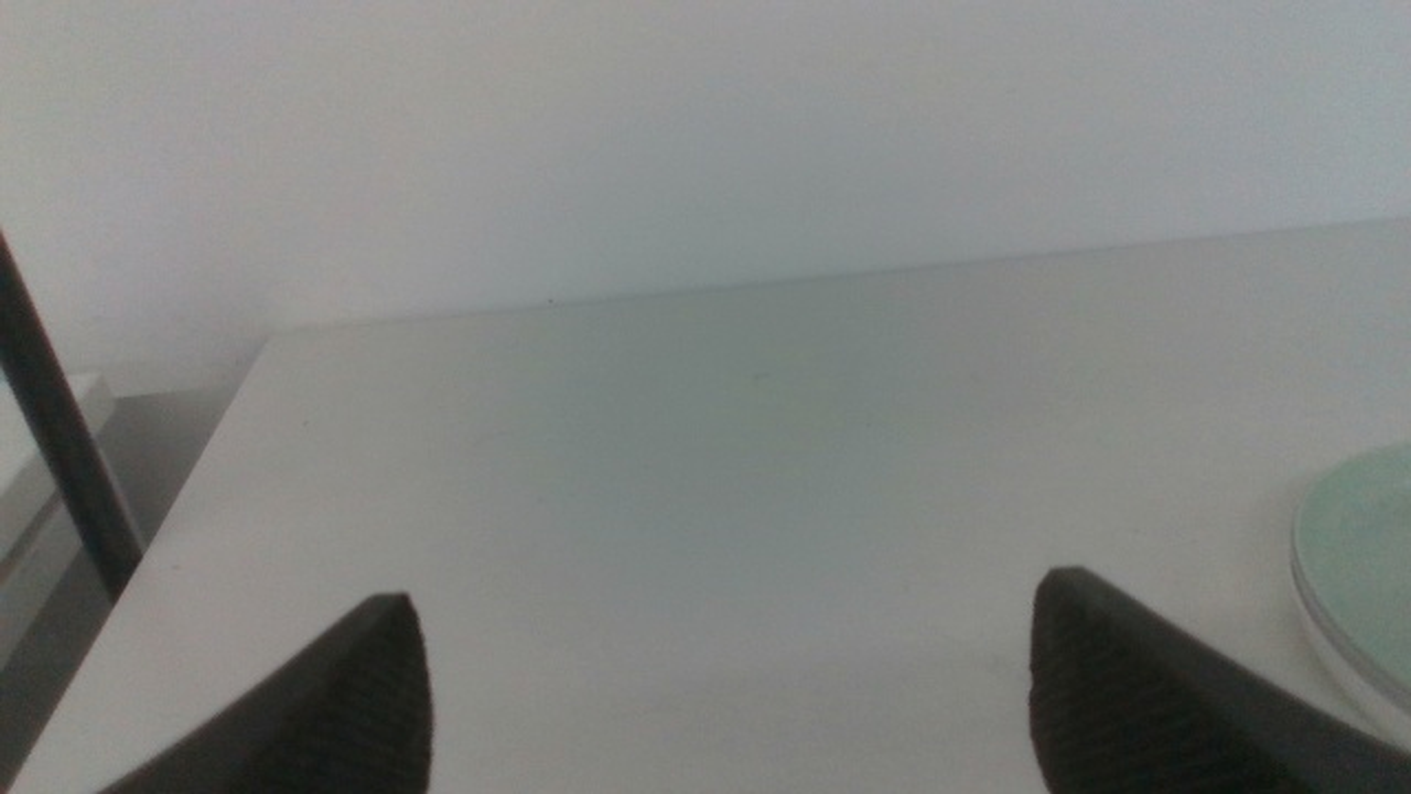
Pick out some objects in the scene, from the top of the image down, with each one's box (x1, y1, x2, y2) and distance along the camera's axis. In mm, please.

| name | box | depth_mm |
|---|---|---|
| black pole | [0, 232, 141, 600] | 380 |
| light green plate | [1294, 443, 1411, 712] | 408 |

